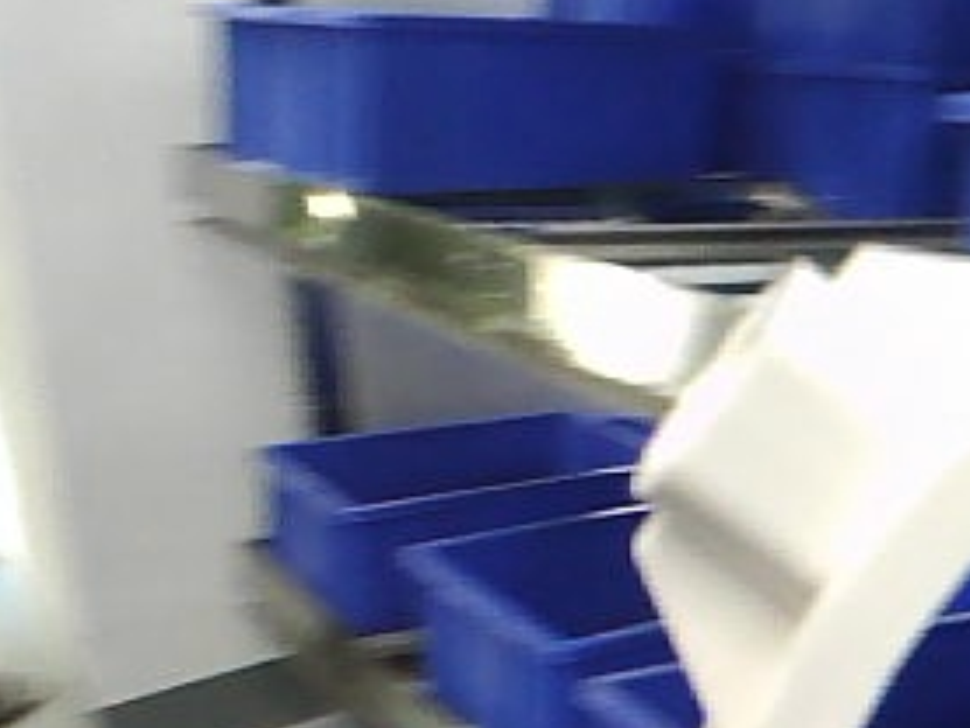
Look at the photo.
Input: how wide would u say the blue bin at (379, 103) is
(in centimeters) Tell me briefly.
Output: The true width of the blue bin at (379, 103) is 17.1 centimeters.
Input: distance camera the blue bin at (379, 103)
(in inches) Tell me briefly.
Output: The blue bin at (379, 103) has a depth from the camera of 67.1 inches.
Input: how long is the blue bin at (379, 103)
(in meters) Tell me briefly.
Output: The estimate for the length of the blue bin at (379, 103) is 0.550 meters.
